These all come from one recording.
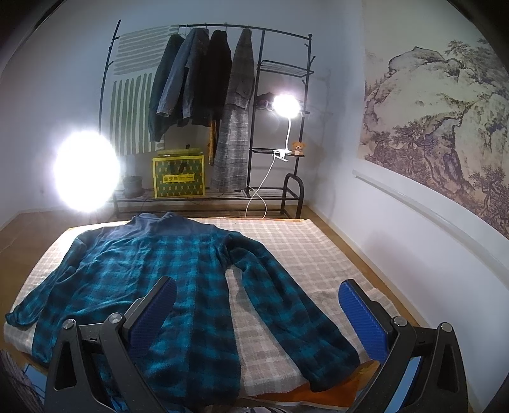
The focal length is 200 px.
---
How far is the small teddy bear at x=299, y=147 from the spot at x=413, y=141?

Just about 75.5 cm.

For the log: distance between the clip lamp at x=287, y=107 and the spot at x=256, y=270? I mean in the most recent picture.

Straight line: 90.0 cm.

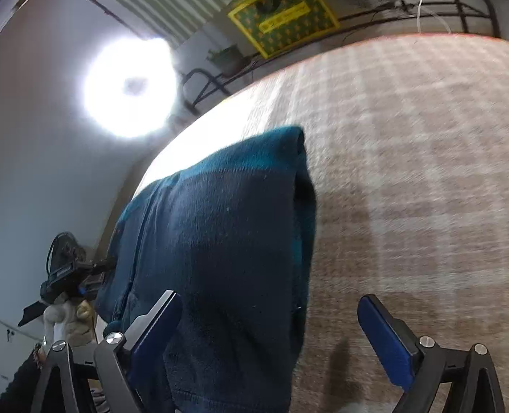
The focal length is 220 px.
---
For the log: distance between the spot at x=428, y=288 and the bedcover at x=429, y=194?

6.9 cm

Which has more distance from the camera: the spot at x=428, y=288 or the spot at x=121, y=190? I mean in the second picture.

the spot at x=121, y=190

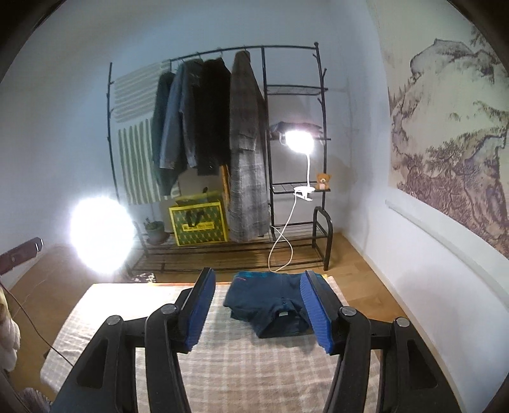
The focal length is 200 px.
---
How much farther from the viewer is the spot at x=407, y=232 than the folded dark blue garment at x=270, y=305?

It's 30.3 cm farther away.

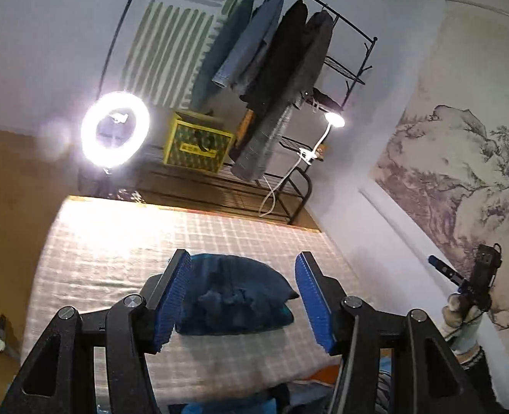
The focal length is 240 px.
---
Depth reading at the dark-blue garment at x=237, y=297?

Looks like 56.1 cm.

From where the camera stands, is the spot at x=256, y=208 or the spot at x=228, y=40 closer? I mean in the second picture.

The spot at x=256, y=208 is nearer the lens.

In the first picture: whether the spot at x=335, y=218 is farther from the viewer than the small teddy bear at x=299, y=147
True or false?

True.

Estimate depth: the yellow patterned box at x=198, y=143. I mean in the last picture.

The camera is 119.3 cm from the yellow patterned box at x=198, y=143.

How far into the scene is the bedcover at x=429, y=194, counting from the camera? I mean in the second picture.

The bedcover at x=429, y=194 sits about 12.6 cm away.

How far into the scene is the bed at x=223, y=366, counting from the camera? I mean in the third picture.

Somewhere near 43.4 cm.

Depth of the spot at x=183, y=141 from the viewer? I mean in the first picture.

I'd estimate 125.6 cm.

